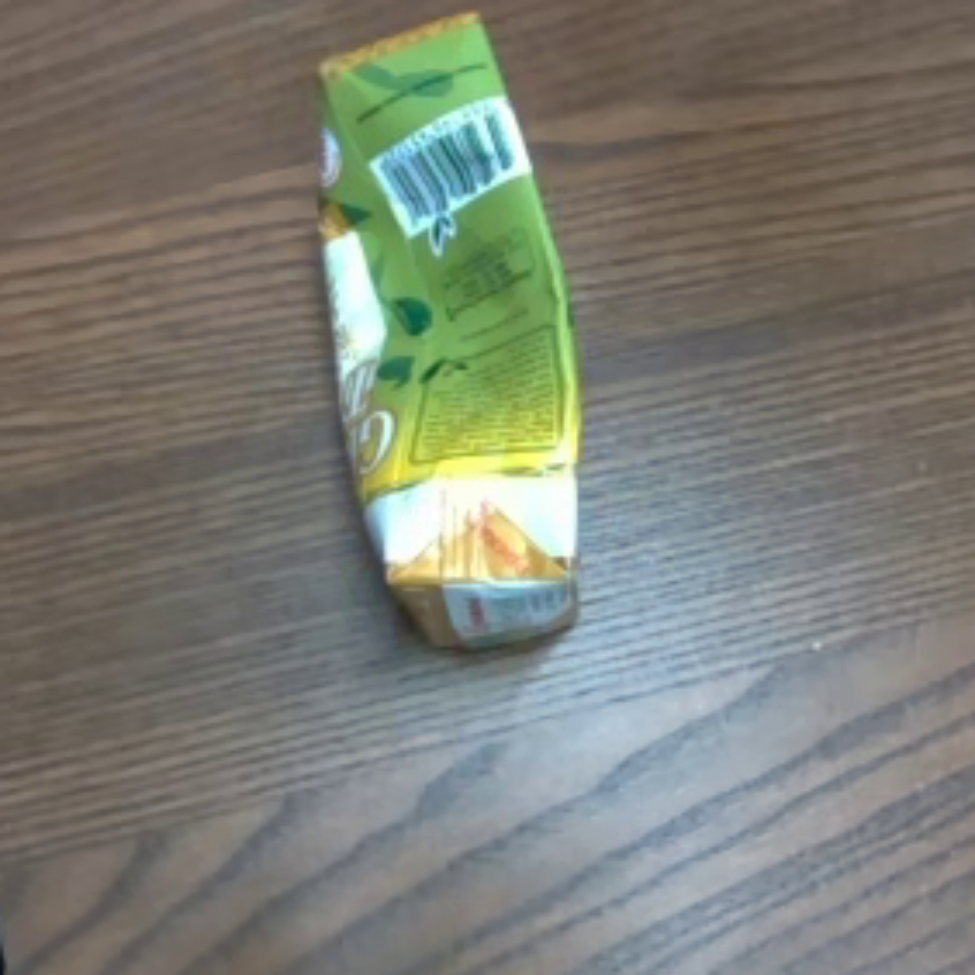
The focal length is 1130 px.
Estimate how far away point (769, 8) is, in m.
0.329
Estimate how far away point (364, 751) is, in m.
0.264
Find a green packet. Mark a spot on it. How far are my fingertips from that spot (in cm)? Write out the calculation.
Where the fingertips would meet: pixel (556, 929), depth ≈ 9.5 cm
Green packet: pixel (444, 344), depth ≈ 23.7 cm
Ahead = object depth - fingertip depth = 23.7 - 9.5 = 14.2 cm
Right of the fingertips ≈ -2.5 cm
Down from the fingertips ≈ -7.3 cm
Distance = sqrt(ahead^2 + right^2 + down^2) = sqrt(14.2^2 + (-2.5)^2 + (-7.3)^2) = 16.2 cm
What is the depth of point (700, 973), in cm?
25.4
